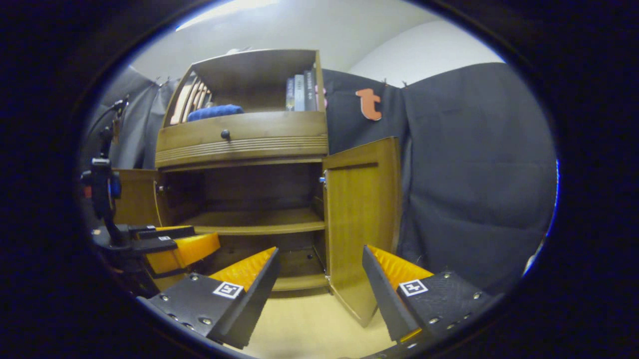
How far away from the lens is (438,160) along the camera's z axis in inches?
29.08

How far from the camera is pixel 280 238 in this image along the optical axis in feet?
2.578

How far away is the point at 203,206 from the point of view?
0.635m

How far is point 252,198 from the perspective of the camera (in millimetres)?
716

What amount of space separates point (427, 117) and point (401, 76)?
0.604 metres

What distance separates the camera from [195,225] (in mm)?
415

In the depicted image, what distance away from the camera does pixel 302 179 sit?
769 millimetres

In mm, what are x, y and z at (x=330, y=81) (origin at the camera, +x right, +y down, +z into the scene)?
(75, -809, 902)

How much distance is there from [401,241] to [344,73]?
1.492m

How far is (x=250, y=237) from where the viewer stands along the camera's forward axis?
29.55 inches

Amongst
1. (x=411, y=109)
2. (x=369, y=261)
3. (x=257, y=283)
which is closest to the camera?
(x=257, y=283)

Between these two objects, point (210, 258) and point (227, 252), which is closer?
point (210, 258)

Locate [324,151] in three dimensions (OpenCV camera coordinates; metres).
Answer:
(0.013, -0.097, 0.422)

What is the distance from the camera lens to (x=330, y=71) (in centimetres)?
90.9

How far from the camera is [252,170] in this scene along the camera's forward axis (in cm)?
71.0

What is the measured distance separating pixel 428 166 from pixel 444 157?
13.6 cm

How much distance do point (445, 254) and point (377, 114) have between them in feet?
3.616

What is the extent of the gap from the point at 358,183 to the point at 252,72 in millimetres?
811

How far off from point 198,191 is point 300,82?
2.412 ft

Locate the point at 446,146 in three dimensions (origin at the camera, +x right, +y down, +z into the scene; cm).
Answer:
(71.6, -23.9, 67.3)

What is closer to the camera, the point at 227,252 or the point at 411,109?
the point at 227,252

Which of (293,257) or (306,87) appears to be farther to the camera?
(293,257)

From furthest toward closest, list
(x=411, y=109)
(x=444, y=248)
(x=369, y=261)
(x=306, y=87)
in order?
(x=411, y=109)
(x=444, y=248)
(x=306, y=87)
(x=369, y=261)
